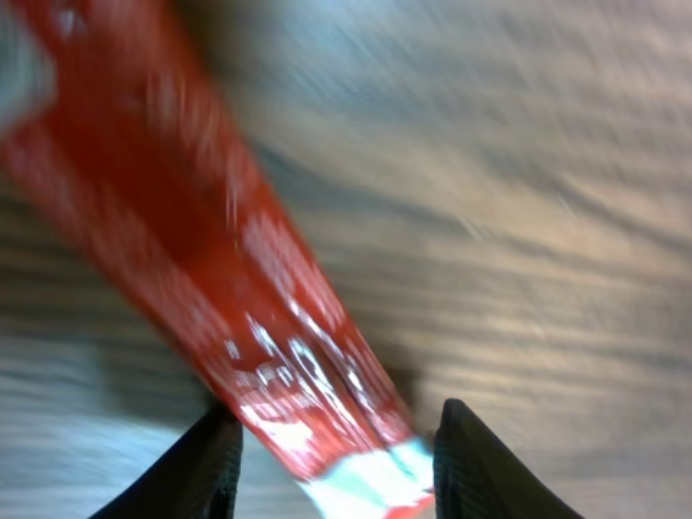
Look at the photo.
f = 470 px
Check if the spot at x=619, y=299 is closer to camera than the spot at x=29, y=111.
No
How far does the spot at x=402, y=345 lie from the point of view of this shot, in millimetres?
101 millimeters
How distant is the spot at x=402, y=345 from the spot at x=95, y=495, in millimetres?
71 millimeters
